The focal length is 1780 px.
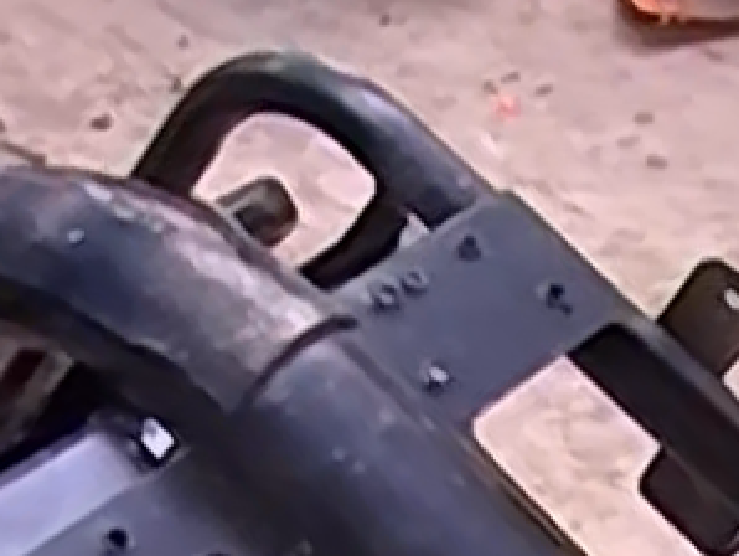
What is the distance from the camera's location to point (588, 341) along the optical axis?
41.0 centimetres

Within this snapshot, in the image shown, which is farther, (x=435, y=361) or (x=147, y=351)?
(x=435, y=361)

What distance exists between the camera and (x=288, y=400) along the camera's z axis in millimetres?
344

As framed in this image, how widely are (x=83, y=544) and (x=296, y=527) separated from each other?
0.041 m

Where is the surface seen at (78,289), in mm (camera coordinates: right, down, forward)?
(-59, 2, 360)

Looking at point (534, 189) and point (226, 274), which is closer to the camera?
point (226, 274)

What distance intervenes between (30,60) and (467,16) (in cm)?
42.1

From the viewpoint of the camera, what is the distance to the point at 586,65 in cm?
169.0

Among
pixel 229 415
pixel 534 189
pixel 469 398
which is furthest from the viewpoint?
pixel 534 189

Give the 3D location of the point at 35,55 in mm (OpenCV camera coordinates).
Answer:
(-318, -212, 1670)

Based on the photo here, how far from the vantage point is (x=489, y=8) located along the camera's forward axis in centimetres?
174.1

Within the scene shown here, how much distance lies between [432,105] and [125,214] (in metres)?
1.207

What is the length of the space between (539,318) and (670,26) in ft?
4.543

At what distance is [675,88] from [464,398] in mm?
1307

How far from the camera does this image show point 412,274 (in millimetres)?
404

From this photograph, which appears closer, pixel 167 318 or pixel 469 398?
pixel 167 318

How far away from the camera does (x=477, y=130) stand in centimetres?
154.5

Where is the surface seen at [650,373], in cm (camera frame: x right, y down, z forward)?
(6.3, 2.1, 41.4)

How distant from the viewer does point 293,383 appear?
34.5 cm

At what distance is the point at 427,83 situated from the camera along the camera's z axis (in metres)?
1.589

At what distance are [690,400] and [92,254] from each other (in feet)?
0.463

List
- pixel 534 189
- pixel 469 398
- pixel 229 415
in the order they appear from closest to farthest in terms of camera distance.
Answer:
pixel 229 415 → pixel 469 398 → pixel 534 189

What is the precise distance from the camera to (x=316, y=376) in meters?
0.346
